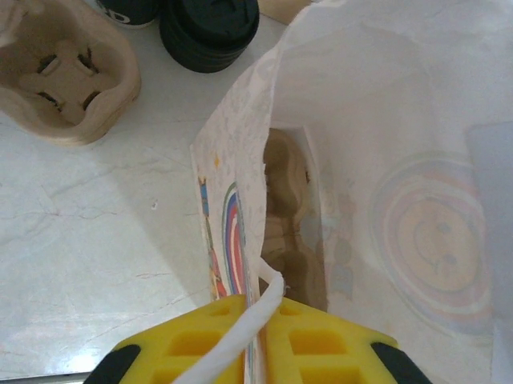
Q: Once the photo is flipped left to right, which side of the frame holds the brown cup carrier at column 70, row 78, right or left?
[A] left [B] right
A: [B] right
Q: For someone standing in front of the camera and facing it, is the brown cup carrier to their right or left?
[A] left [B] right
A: [B] right
